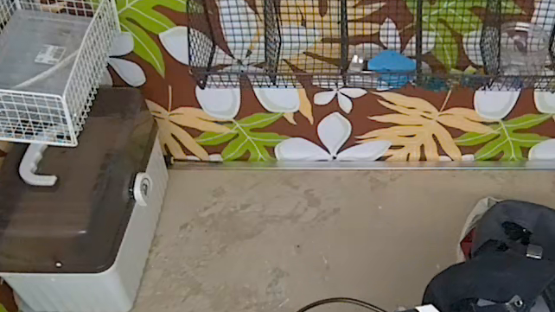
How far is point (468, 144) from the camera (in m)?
1.25
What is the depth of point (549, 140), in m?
1.24
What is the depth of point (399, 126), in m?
1.21
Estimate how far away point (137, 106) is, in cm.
104.8
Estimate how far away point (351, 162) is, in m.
1.27
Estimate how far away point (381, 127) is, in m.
1.21
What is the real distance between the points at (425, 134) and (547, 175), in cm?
24.9
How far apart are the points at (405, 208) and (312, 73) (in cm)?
29.3
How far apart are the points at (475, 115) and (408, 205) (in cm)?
20.8
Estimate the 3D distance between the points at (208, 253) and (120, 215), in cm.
18.6
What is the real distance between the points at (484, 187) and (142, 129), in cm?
63.5
